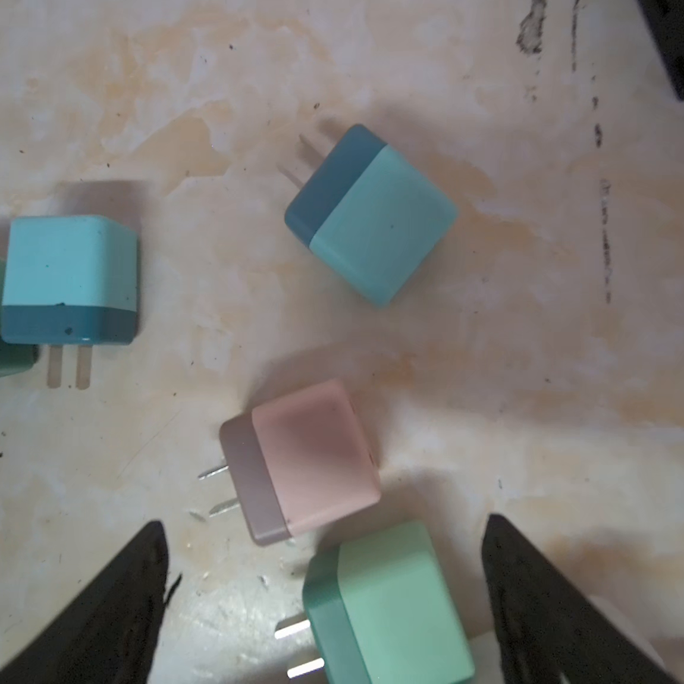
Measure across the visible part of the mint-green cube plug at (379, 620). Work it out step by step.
Actual span ≈ 4.5 cm
Edge pixels: (315, 643), (450, 596)
Span in pixels = √((450 - 315)² + (643 - 596)²) = 143 px
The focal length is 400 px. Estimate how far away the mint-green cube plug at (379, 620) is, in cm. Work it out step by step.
Depth = focal length · actual span / span in pixels = 400 · 4.5 / 143 = 12.6 cm
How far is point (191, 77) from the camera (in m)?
0.169
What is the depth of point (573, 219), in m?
0.147
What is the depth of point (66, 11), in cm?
17.8
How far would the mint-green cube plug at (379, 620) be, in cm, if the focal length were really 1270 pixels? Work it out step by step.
Depth = focal length · actual span / span in pixels = 1270 · 4.5 / 143 = 40.0 cm
